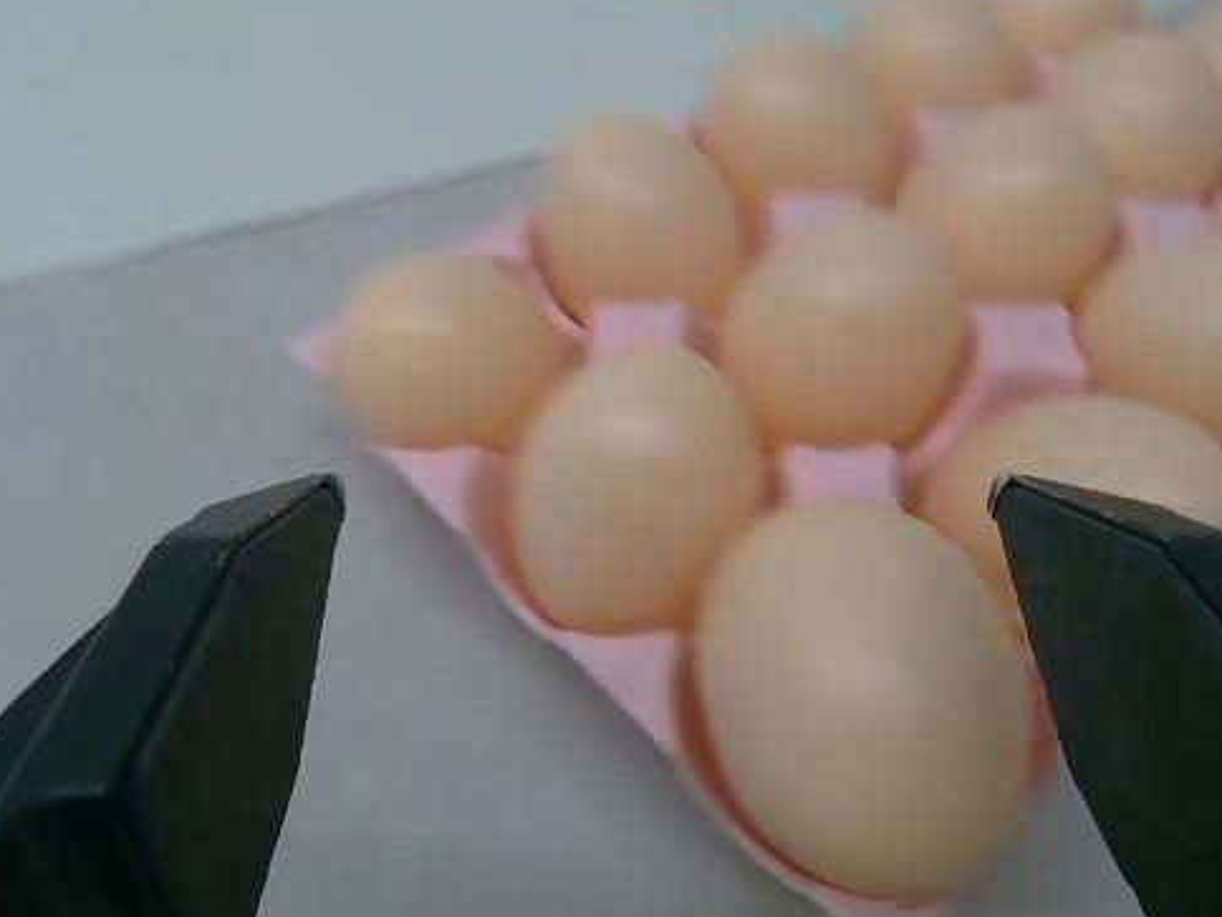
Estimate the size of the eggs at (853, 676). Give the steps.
Real size: about 5.1 cm
Edges: (772, 514), (959, 887)
Size in pixels = sqrt((959 - 772)^2 + (887 - 514)^2) = 417 px
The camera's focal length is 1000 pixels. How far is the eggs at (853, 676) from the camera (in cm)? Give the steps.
Distance from the camera = focal length * real size / size in pixels = 1000 * 5.1 / 417 = 12.2 cm
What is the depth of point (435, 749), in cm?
15.8
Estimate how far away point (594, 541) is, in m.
0.142
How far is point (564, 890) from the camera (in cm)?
14.3
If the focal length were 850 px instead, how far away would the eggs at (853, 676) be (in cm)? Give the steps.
Distance from the camera = focal length * real size / size in pixels = 850 * 5.1 / 417 = 10.4 cm
